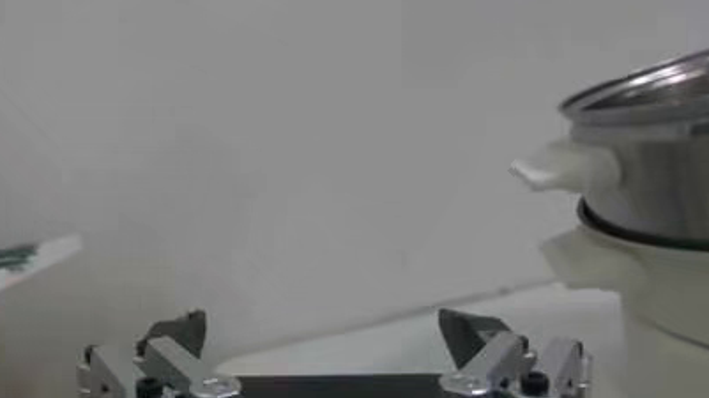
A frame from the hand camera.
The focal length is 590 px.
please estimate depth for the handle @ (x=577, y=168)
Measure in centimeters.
32.1
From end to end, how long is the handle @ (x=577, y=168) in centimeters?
6.1
